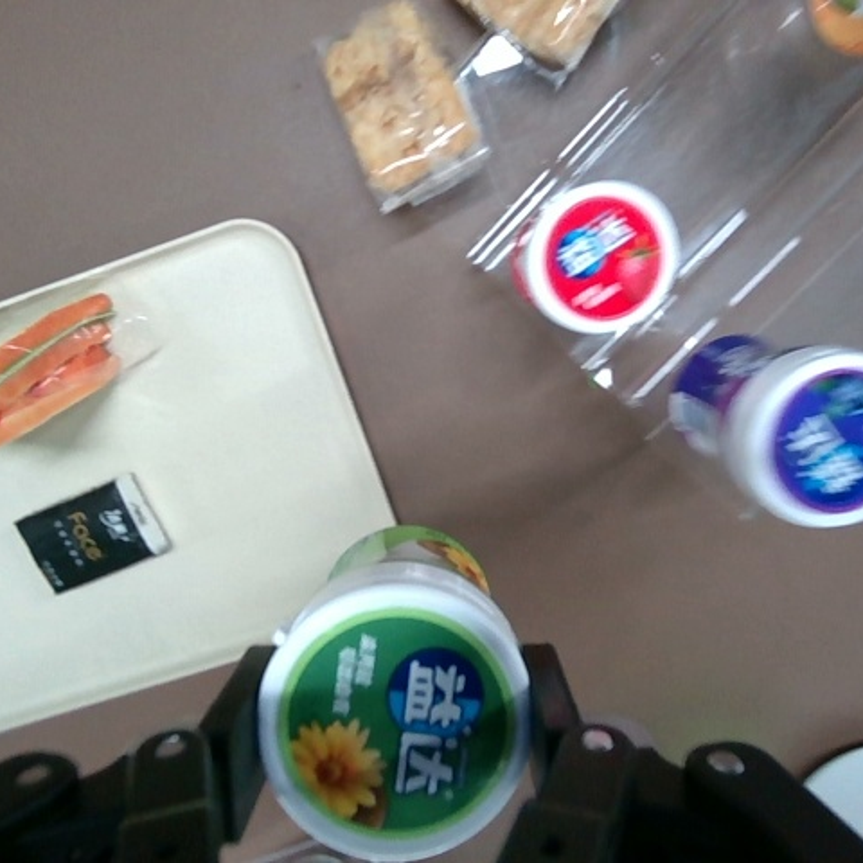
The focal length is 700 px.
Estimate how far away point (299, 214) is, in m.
0.41
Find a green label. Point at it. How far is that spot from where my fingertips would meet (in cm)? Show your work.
Where the fingertips would meet: pixel (406, 670), depth: about 15.5 cm
Green label: pixel (392, 703), depth: about 13.3 cm
Ahead = object depth - fingertip depth = 13.3 - 15.5 = -2.2 cm
Right of the fingertips: about -0.1 cm
Down from the fingertips: about -0.1 cm
Total distance = sqrt(ahead^2 + right^2 + down^2) = sqrt((-2.2)^2 + (-0.1)^2 + (-0.1)^2) = 2.2 cm
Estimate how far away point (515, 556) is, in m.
0.46
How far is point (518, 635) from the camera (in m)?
0.48
